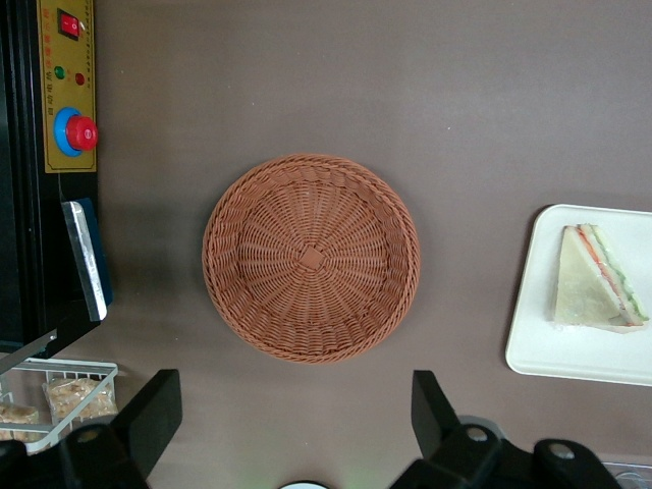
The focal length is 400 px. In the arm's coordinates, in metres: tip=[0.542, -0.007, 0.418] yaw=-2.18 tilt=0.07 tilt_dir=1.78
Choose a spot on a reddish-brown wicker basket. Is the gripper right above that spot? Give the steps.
Reddish-brown wicker basket: pixel (311, 259)
Where the gripper would land: (332, 224)
Error right in the image ≈ -0.031 m
Error up in the image ≈ -0.051 m
Image right, in the arm's axes = (cos(yaw), sin(yaw)) = (cos(-2.18), sin(-2.18)) = (-0.572, -0.820)
Image up, in the arm's axes = (-sin(yaw), cos(yaw)) = (0.820, -0.572)
Move = error right × image right + error up × image up = -0.031 × (-0.572, -0.820) + (-0.051) × (0.820, -0.572) = (-0.024, 0.055) m
Goal = tip + move = (0.542, -0.007) + (-0.024, 0.055) = (0.518, 0.048) m
Length of the move = √((-0.024)² + 0.055²) = 0.060 m
Lined up (within 0.02 m)? 0.060 ≥ 0.02, so no
